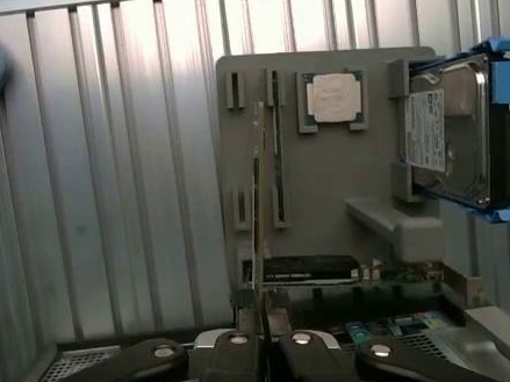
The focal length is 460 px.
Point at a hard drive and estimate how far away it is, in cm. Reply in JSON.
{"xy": [460, 119], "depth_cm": 31.0}
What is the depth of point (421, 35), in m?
0.436
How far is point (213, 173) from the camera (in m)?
0.441
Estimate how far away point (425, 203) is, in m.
0.439
